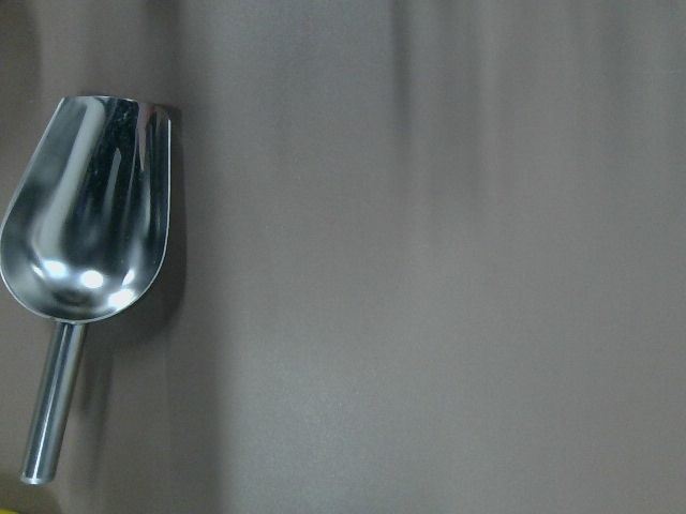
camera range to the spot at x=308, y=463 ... 0.311 m
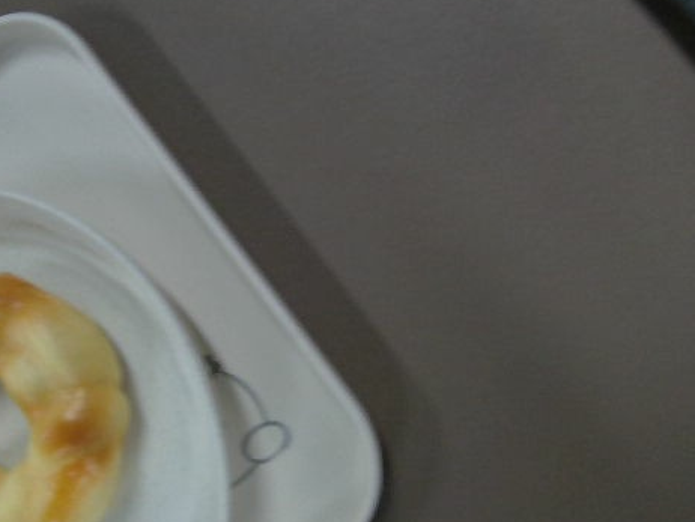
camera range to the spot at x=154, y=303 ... 0.230 m
